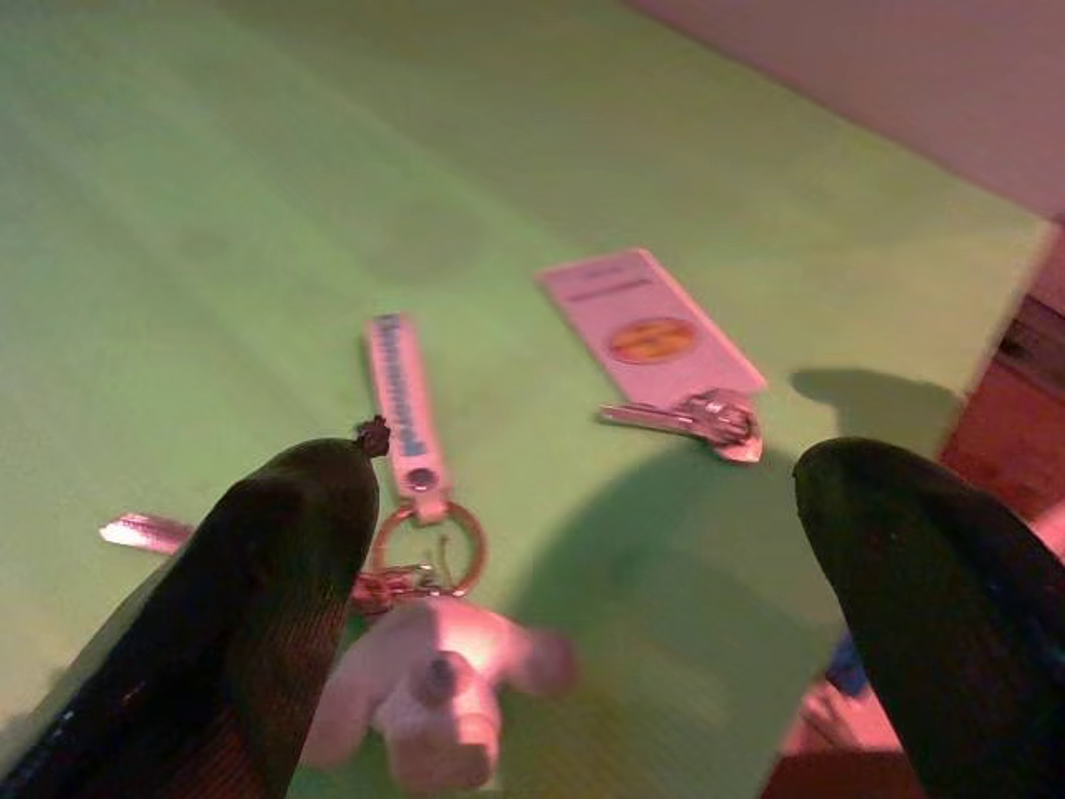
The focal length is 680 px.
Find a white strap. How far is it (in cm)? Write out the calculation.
Location: (416, 458)
Edge pixels: (386, 424), (430, 414)
Size in pixels = sqrt((430 - 386)**2 + (424 - 414)**2) = 45 px
True size ~ 1.3 cm
Distance from the camera = focal length * true size / size in pixels = 680 * 1.3 / 45 = 19.6 cm
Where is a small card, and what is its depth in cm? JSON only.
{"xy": [638, 320], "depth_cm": 26.3}
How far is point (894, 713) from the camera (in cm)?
7.8
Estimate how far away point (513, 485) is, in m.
0.20
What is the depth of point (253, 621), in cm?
6.4
